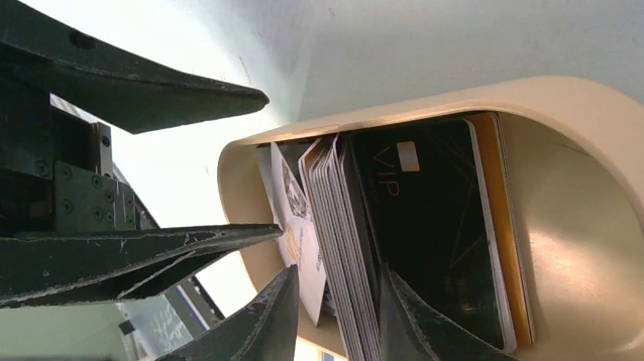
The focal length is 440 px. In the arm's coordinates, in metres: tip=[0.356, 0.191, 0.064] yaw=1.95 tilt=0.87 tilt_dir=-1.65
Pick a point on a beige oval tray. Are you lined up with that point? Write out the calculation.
Beige oval tray: at (604, 191)
Going straight down, the gripper lands at: (359, 262)
Gap right in the picture: about 0.058 m
Gap up in the picture: about 0.038 m
Picture right, in the arm's axes = (cos(yaw), sin(yaw)) = (cos(1.95), sin(1.95)) = (-0.370, 0.929)
Picture up, in the arm's axes = (-sin(yaw), cos(yaw)) = (-0.929, -0.370)
Move = gap right * picture right + gap up * picture up = 0.058 * (-0.370, 0.929) + 0.038 * (-0.929, -0.370) = (-0.057, 0.040) m
Goal = tip + move = (0.356, 0.191) + (-0.057, 0.040) = (0.299, 0.231) m
Distance to move = sqrt((-0.057)^2 + 0.040^2) = 0.070 m
Lined up (within 0.02 m)? 0.070 >= 0.02, so no
